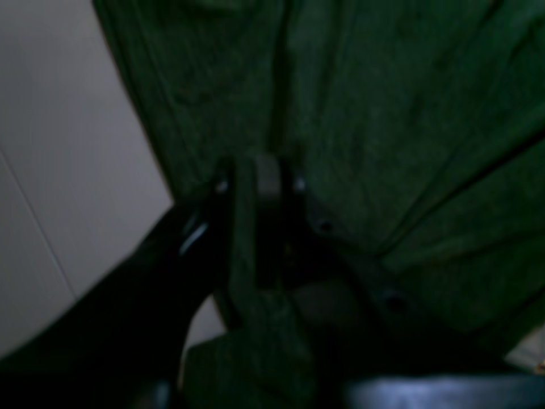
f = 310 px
When you look at this photo, can you tell me which of the two, the spot at <46, 46> or the spot at <474, 207>, is positioned farther away from the camera that took it? -> I think the spot at <46, 46>.
Is the spot at <32, 275> in front of the spot at <331, 16>, as seen from the camera? -> Yes
Range to the spot at <150, 166>? Give it in metres. No need to be exact. -> 0.21 meters or so.
distance from camera to the spot at <401, 178>? Give it in metres. No need to be exact. -> Estimated at 0.20 meters.
Tell me the distance between the camera and the spot at <295, 57>. Give it in metres. No need to be exact. -> 0.22 meters from the camera.
How far off is the spot at <150, 166> from the spot at <474, 207>? Give it in metres. No need to be exact. -> I'd say 0.21 meters.
Length of the straight line joining the spot at <401, 178> and the spot at <331, 16>? Give it in metres. No need to be exact. -> About 0.13 meters.
